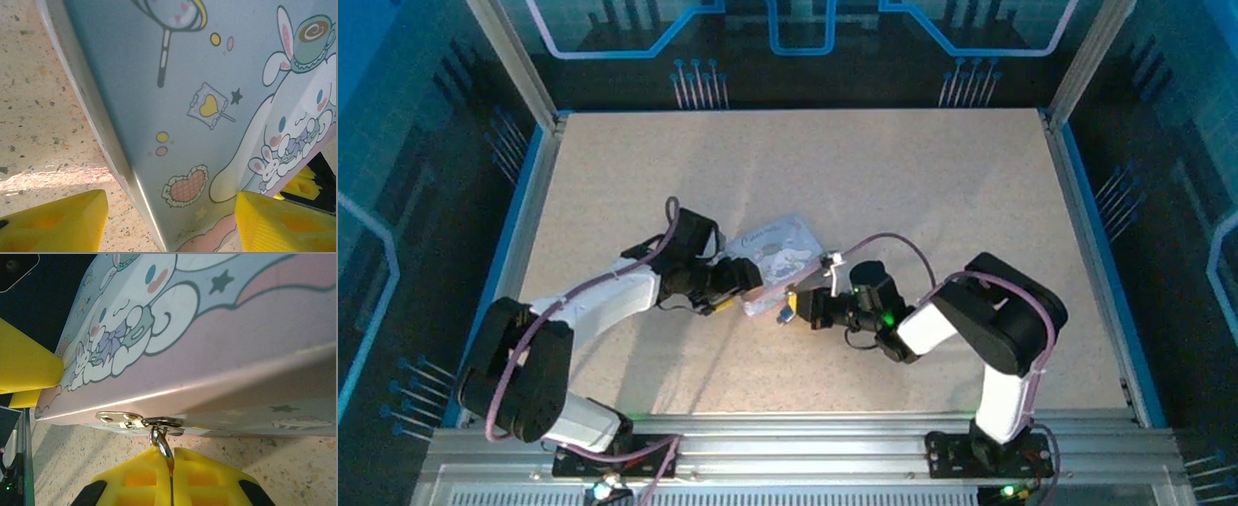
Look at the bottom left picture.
[request] Which one is deeper in the image, the spot at pixel [129, 309] or the spot at pixel [12, 322]?
A. the spot at pixel [12, 322] B. the spot at pixel [129, 309]
[reply] A.
[request] How far does the padlock at [162, 445] lie from the point of view of this shot?
A. 0.048 m B. 0.084 m C. 0.147 m
[reply] B.
[request] Quick one: depth of the spot at pixel [57, 459]?
A. 0.162 m B. 0.273 m
[reply] B.
[request] quick q: the spot at pixel [128, 476] under 0.12 m from the cam?
A. No B. Yes
[reply] B.
[request] How much farther from the viewer is the spot at pixel [45, 425] than the spot at pixel [70, 417]?
A. 0.287 m B. 0.502 m C. 0.164 m D. 0.880 m
[reply] A.
[request] Quick one: depth of the spot at pixel [67, 441]?
A. 0.495 m B. 1.664 m C. 0.908 m D. 0.270 m
[reply] D.
